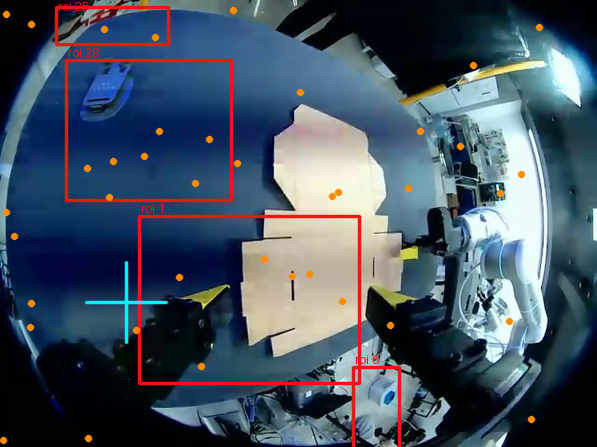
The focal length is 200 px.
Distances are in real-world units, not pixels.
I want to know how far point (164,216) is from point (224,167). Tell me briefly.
About 9.4 cm, straight-line.

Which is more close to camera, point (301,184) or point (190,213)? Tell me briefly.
Looks like point (190,213).

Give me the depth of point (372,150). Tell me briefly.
Looks like 39.8 cm.

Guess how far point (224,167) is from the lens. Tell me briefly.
22.4 cm.

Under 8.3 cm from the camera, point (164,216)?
No.

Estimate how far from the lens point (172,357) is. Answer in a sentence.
That's 4.3 cm.

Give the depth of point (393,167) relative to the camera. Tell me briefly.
Roughly 44.5 cm.

